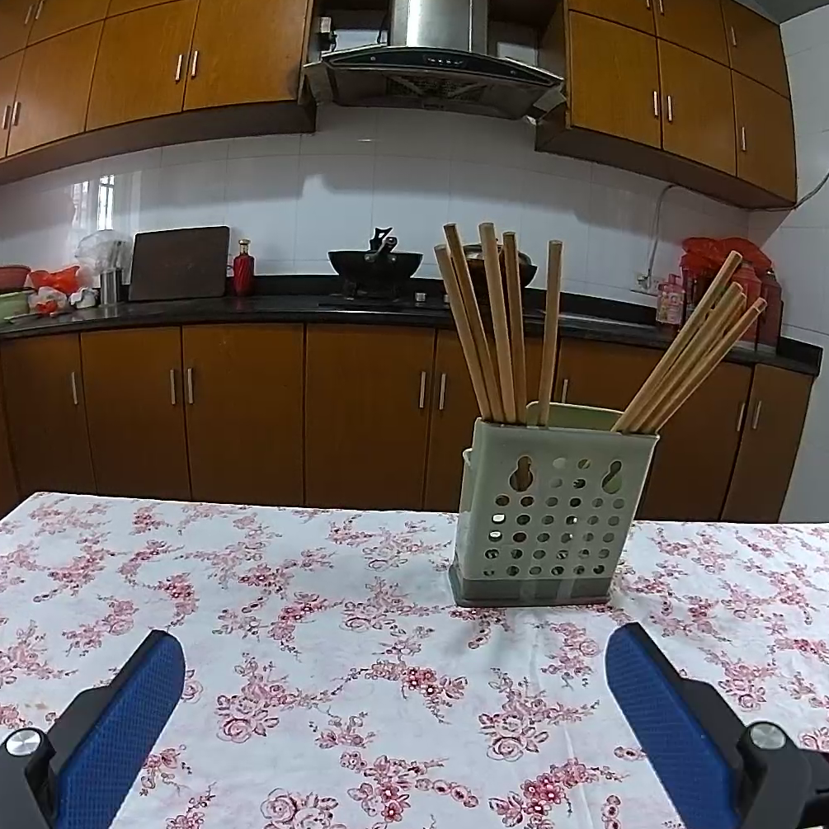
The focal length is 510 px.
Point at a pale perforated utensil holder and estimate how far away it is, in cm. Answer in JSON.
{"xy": [551, 498], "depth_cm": 33.9}
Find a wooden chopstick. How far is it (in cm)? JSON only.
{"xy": [440, 252], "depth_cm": 24.1}
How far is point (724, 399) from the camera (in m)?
1.51
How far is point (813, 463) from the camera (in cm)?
151.0
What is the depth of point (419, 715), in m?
0.27
